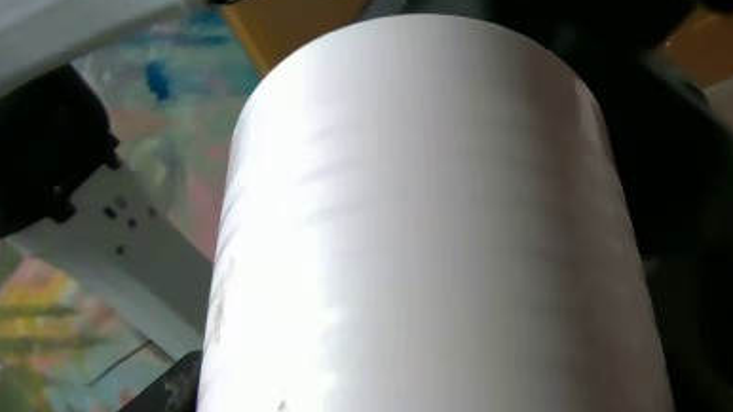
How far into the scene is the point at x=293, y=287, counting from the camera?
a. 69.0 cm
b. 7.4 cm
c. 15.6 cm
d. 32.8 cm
b. 7.4 cm
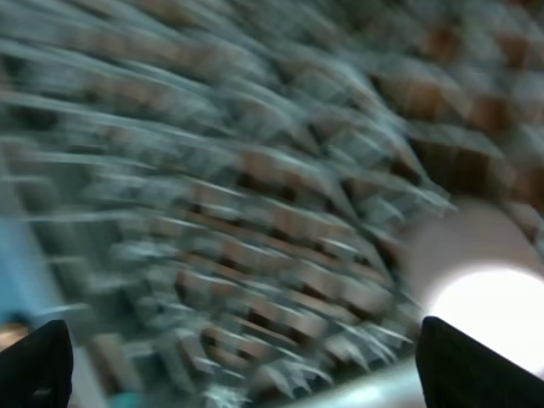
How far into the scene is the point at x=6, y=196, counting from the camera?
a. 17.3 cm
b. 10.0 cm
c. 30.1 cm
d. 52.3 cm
c. 30.1 cm
